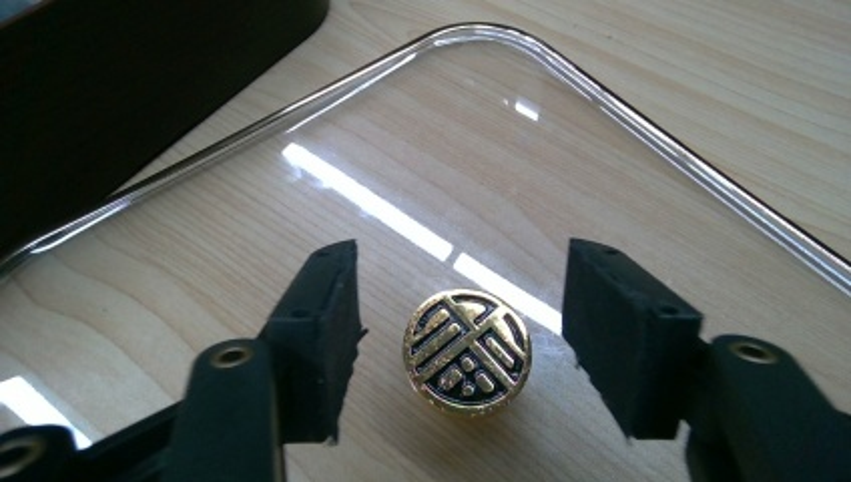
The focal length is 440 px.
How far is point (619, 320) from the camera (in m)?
0.077
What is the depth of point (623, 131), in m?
0.184
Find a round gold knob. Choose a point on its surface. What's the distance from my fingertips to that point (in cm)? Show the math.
Where the fingertips would meet: pixel (458, 274), depth ≈ 11.2 cm
Round gold knob: pixel (468, 344), depth ≈ 11.1 cm
Ahead = object depth - fingertip depth = 11.1 - 11.2 = -0.1 cm
Right of the fingertips ≈ 0.2 cm
Down from the fingertips ≈ 1.8 cm
Total distance = √(ahead² + right² + down²) = √((-0.1)² + 0.2² + 1.8²) = 1.8 cm
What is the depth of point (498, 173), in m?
0.173
